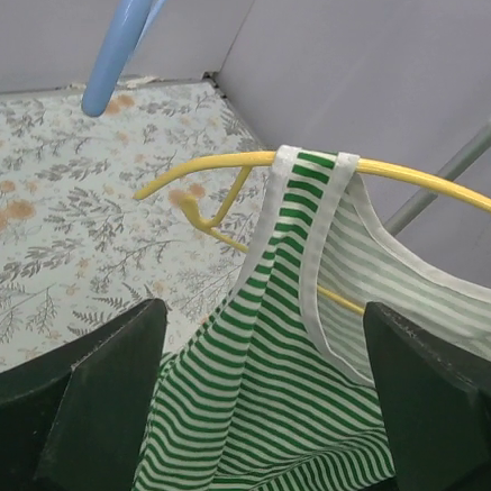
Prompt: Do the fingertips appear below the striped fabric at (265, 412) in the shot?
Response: no

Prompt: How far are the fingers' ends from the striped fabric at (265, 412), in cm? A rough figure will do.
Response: 21 centimeters

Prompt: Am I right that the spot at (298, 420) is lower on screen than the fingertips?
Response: yes

